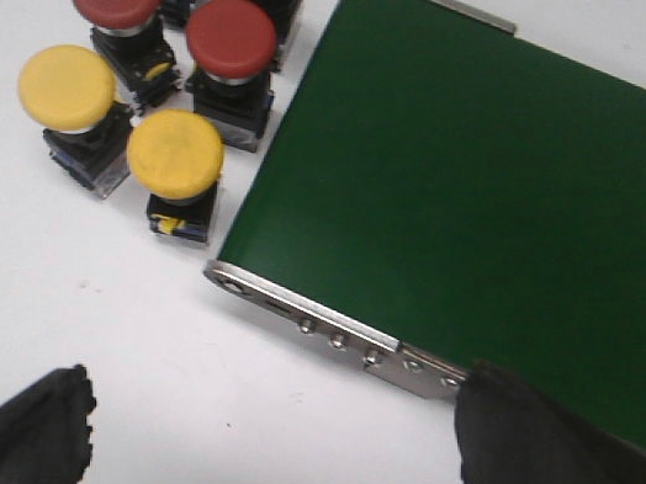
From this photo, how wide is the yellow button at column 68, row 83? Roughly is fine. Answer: 4 cm
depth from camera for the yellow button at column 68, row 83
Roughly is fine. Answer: 24 cm
